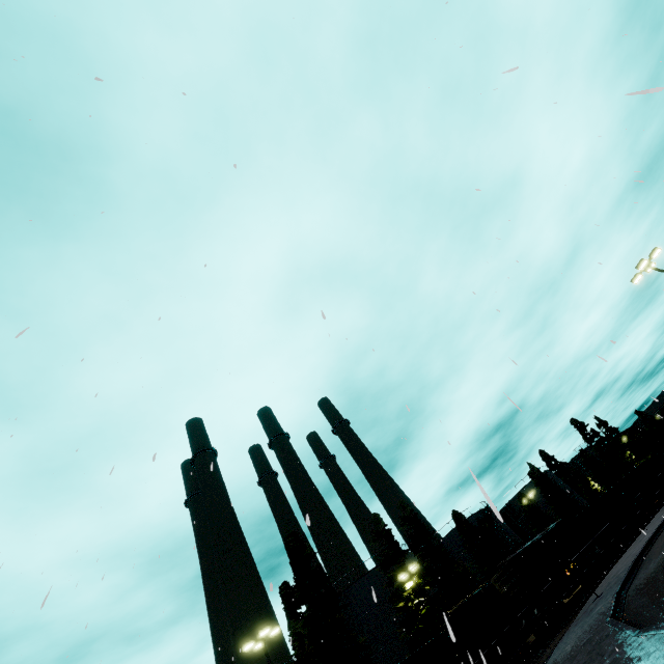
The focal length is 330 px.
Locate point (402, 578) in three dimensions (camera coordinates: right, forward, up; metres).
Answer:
(7.01, 33.25, -24.68)

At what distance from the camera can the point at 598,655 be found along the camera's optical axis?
12656 millimetres

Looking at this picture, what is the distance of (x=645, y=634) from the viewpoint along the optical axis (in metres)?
10.4

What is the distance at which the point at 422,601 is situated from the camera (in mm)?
33094

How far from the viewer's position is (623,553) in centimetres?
3288

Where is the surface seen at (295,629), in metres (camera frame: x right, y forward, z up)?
(-3.67, 33.09, -29.63)

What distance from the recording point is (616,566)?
27516 mm

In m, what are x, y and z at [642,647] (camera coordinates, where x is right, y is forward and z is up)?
(9.18, 9.81, -9.34)

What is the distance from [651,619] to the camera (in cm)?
1244

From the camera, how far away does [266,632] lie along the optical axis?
2133 cm

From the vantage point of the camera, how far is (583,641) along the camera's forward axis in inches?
640

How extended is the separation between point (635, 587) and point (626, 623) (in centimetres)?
665

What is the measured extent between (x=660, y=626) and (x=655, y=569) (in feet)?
41.8

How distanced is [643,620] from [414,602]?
77.8 feet

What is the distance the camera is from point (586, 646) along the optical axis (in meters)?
15.0

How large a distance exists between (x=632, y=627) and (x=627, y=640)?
96 centimetres
